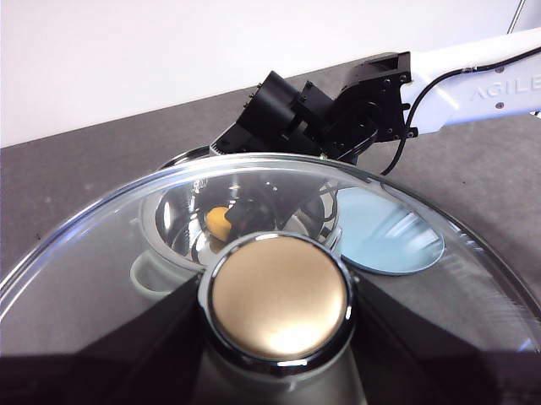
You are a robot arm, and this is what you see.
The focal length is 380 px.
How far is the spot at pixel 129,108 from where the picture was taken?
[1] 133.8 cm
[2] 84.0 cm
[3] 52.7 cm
2
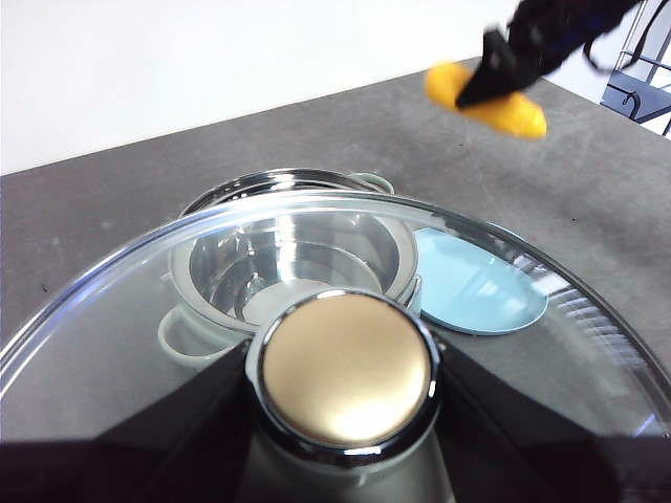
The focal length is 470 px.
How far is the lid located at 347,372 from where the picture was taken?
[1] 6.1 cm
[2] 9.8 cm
2
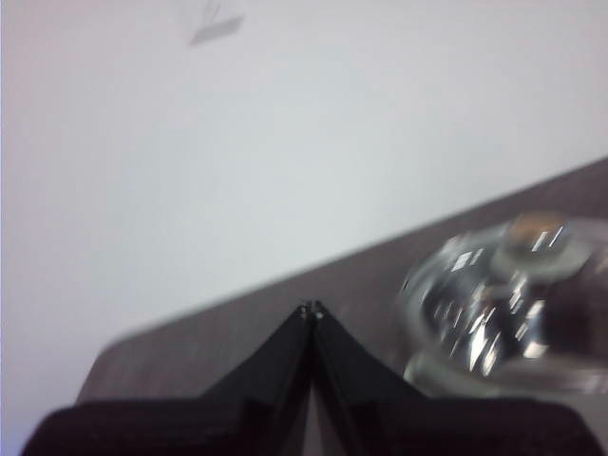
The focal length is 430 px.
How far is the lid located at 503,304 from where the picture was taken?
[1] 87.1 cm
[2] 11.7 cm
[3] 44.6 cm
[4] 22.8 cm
3
